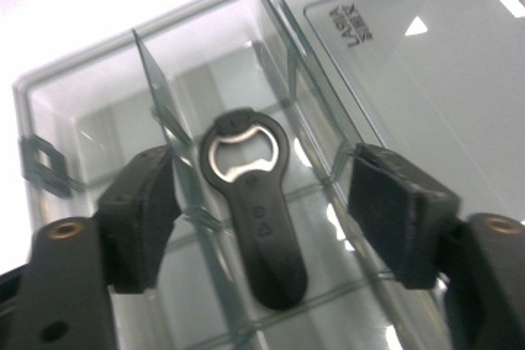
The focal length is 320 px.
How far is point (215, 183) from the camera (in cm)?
16.1
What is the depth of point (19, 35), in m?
0.231
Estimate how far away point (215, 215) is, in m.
0.161
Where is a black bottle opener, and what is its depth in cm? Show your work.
Pixel: (250, 183)
Opposite edges: (238, 110), (265, 303)
Span in pixels = √((265 - 238)² + (303 - 110)²) = 195 px
Real span ≈ 9.8 cm
Distance = focal length × real span / span in pixels = 320 × 9.8 / 195 = 16.1 cm
